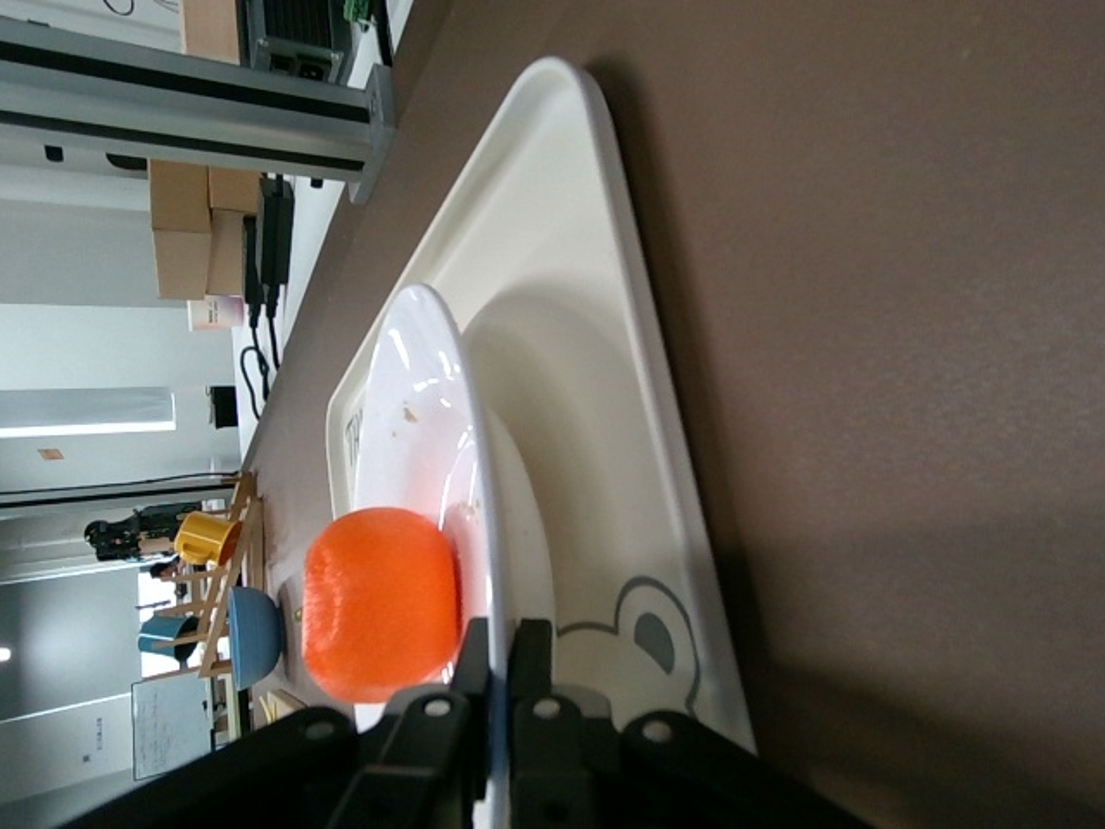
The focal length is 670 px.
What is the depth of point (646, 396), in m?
0.168
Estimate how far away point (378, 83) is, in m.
0.367
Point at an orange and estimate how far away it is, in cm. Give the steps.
Position in the image: (382, 603)
Edge pixels: (304, 605), (458, 605)
Apparent size = 458 - 304 = 154 px
Physical size ≈ 5.5 cm
Depth = focal length * physical size / apparent size = 670 * 5.5 / 154 = 23.9 cm
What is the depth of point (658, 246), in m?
0.176
